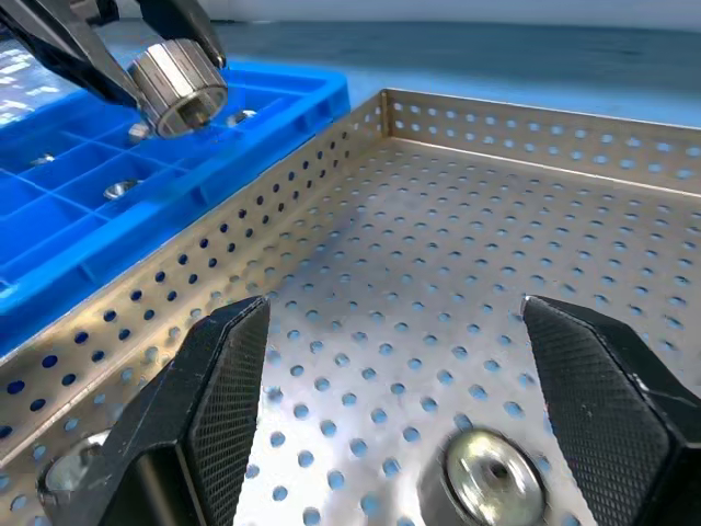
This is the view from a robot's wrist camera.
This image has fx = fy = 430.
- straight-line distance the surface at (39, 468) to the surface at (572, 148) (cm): 34
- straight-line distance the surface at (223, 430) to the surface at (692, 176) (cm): 31
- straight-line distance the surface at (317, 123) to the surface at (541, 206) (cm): 16
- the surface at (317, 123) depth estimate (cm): 30
